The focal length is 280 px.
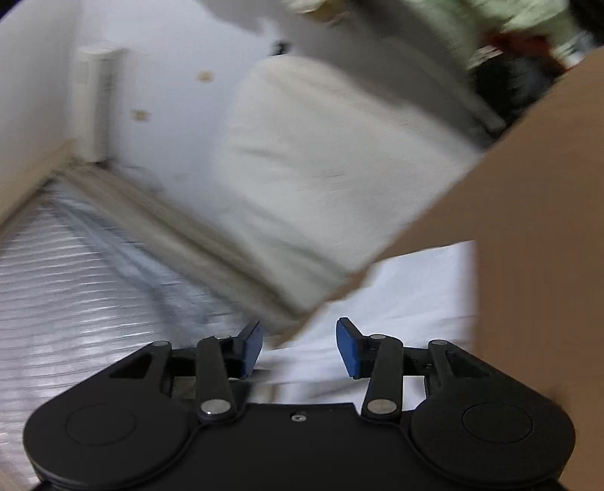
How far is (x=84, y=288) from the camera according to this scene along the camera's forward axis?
1193 millimetres

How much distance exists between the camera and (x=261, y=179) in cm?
82.4

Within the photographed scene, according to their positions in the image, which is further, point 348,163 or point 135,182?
point 135,182

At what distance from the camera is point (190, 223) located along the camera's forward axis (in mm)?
1541

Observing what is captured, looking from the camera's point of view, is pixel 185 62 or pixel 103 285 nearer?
pixel 185 62

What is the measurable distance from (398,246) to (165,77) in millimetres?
1287

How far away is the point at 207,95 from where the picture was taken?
3.437 feet

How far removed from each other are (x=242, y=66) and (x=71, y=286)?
1.360 meters

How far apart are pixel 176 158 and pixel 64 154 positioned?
3.043 ft

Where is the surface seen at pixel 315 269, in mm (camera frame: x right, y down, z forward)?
(64, 16, 984)

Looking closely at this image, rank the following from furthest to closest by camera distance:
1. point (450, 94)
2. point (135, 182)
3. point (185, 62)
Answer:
1. point (135, 182)
2. point (185, 62)
3. point (450, 94)

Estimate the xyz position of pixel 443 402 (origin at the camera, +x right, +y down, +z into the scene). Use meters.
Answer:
(0.035, 0.032, 0.055)

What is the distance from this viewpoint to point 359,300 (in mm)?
534

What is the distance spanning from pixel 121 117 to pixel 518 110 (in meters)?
1.861

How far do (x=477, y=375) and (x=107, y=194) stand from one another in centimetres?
188.0

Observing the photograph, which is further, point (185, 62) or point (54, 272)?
point (54, 272)

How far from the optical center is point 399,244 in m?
0.533

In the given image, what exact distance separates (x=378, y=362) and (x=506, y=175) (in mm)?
380

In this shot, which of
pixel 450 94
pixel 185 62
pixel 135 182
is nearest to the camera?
pixel 450 94

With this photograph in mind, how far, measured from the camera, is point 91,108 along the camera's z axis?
3.592 feet

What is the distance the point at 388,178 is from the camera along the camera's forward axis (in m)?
0.650

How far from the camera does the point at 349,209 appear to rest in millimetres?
745

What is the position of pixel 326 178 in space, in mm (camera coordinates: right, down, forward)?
(79, -227, 729)
